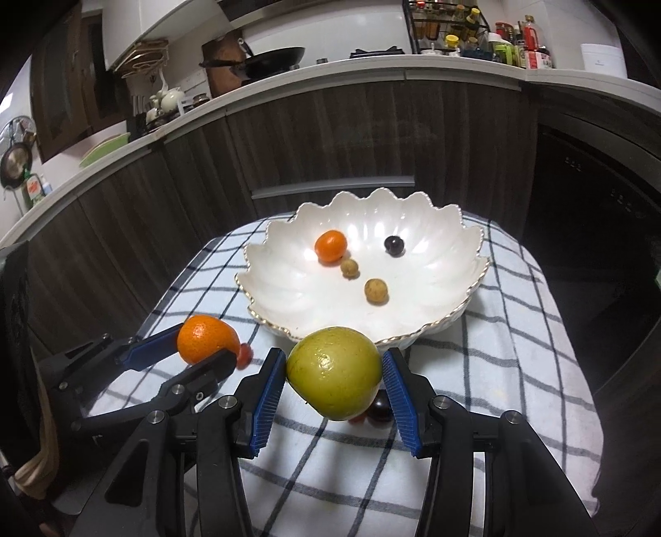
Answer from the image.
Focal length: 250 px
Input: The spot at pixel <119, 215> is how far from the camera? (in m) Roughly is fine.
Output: It's 0.64 m away.
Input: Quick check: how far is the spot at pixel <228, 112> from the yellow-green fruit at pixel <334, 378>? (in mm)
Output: Around 894 mm, point to point.
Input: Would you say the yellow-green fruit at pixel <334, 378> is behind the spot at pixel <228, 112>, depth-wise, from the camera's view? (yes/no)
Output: No
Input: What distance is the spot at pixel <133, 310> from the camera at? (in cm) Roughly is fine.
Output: It's roughly 73 cm from the lens.
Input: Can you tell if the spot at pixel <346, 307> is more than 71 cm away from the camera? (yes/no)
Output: No
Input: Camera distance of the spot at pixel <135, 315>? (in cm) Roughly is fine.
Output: 74 cm from the camera.
